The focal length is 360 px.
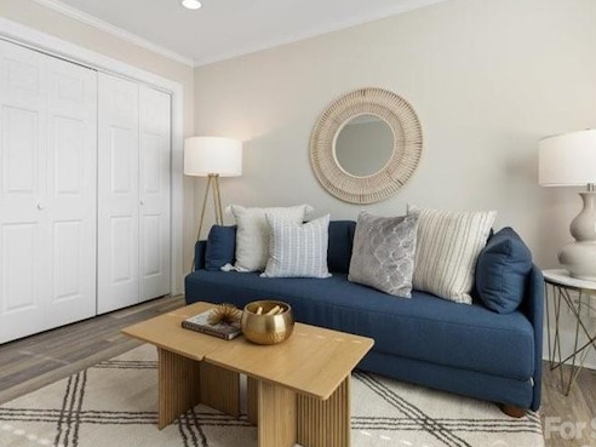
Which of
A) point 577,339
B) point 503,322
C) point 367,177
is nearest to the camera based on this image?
point 503,322

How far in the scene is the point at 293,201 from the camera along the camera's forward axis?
10.4 feet

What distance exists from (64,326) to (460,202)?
305cm

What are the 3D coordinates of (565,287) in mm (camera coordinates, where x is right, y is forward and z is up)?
(1326, 1903, -311)

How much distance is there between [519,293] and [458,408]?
61cm

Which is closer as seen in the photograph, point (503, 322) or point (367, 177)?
point (503, 322)

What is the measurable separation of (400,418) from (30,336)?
250cm

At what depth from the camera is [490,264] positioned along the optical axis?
1872mm

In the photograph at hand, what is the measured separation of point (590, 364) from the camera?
7.47ft

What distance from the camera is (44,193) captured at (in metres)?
2.53

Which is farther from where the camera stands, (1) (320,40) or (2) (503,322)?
(1) (320,40)

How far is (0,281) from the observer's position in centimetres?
235

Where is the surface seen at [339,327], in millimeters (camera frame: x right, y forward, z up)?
(220, 2024, -555)

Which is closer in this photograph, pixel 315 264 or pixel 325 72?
pixel 315 264

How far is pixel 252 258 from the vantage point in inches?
103

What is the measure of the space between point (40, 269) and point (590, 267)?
11.2 ft

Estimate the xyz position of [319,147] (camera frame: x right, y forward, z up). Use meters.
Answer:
(0.17, 2.99, 0.64)

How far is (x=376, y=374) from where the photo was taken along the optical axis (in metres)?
2.13

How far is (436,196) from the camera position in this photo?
8.54 ft

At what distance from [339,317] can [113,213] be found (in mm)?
2140

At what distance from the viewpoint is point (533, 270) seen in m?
1.82

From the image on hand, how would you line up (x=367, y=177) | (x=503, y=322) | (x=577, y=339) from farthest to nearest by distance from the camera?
(x=367, y=177), (x=577, y=339), (x=503, y=322)

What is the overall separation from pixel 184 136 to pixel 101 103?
2.89 ft
